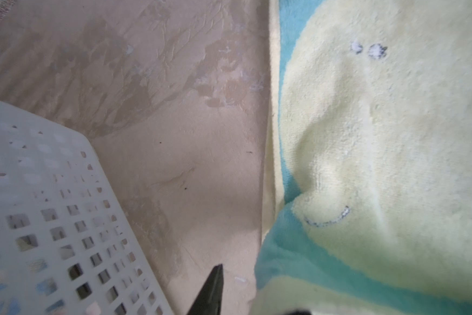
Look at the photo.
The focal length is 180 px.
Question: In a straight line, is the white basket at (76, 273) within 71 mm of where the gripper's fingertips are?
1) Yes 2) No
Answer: 2) No

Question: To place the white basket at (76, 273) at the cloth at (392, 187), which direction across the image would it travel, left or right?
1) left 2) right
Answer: 2) right

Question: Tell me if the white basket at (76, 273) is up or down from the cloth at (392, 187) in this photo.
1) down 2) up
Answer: 1) down

